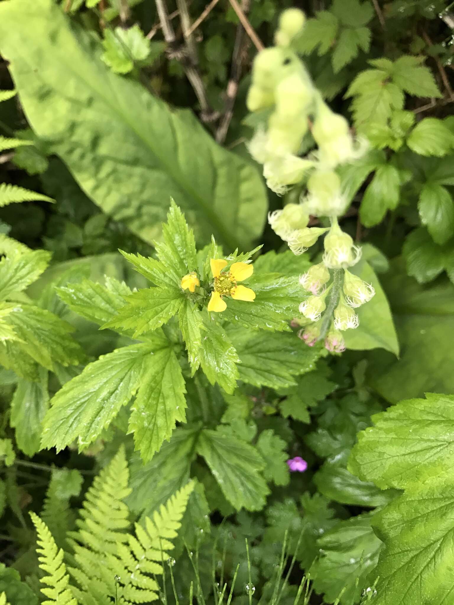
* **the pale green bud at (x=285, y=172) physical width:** 0.7cm
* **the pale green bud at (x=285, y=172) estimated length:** 1.1cm
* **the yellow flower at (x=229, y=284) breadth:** 1.4cm
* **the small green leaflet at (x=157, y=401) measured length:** 3.3cm
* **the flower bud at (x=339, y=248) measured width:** 0.8cm
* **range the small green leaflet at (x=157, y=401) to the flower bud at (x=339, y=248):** 6.8cm
